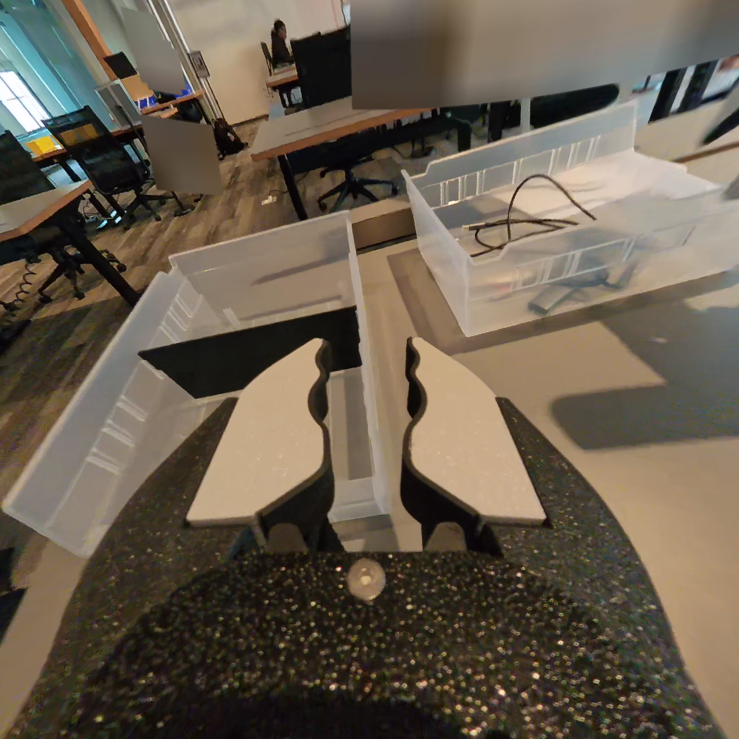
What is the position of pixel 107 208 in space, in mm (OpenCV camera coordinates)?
(-3484, -2146, 4131)

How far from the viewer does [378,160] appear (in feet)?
10.661

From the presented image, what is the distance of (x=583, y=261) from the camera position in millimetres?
261

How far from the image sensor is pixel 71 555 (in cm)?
25.4

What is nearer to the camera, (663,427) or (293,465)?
(293,465)

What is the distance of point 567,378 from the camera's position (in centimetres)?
26.4

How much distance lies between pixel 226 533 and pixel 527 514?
0.193ft

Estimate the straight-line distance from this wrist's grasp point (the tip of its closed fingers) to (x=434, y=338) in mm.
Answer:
199

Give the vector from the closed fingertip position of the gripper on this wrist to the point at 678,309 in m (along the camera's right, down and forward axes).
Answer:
(0.286, -0.044, 0.144)

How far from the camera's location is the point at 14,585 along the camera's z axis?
1.051 m

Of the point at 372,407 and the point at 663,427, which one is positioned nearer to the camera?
the point at 372,407

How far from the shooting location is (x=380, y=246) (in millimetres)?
479

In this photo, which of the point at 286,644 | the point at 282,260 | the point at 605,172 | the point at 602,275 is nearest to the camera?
the point at 286,644

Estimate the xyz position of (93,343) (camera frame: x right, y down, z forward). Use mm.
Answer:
(-1784, -166, 2005)

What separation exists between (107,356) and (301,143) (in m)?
1.510

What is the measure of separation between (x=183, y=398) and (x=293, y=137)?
1.574 m

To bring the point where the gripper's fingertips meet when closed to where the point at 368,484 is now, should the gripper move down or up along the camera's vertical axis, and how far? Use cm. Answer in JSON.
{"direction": "down", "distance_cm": 8.1}

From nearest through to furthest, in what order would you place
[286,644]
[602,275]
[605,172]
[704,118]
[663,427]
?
[286,644]
[663,427]
[602,275]
[605,172]
[704,118]

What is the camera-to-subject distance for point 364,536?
0.716 ft

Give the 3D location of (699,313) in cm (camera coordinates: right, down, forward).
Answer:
(29.7, -5.0, 27.9)

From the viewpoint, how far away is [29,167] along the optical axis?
2.354 meters

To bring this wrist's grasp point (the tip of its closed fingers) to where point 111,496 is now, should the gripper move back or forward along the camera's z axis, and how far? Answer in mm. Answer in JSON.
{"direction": "forward", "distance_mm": 81}

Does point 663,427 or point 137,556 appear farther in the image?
point 663,427

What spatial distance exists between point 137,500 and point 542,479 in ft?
0.284

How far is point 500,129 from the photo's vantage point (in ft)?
5.704

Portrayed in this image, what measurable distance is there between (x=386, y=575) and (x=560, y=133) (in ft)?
1.629

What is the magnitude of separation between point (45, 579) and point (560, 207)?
683mm
